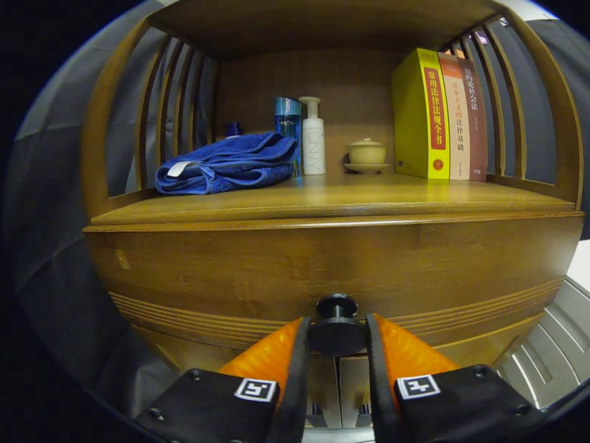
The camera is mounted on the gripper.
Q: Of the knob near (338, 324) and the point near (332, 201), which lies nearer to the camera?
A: knob
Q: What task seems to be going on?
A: The gripper seems to be opening or closing a wooden drawer by its knob.
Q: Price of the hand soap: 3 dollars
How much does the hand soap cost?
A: 3 dollars
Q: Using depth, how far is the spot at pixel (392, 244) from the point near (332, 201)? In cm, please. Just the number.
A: 5.6
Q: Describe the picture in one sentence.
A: A gripper with orange pads is at the round black knob of a wooden cabinet, whose shelf holds a blue towel, bottles, a small lidded pot and books.
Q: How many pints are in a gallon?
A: 8 pints
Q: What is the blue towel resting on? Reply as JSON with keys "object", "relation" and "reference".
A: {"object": "blue towel", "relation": "on", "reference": "wooden shelf"}
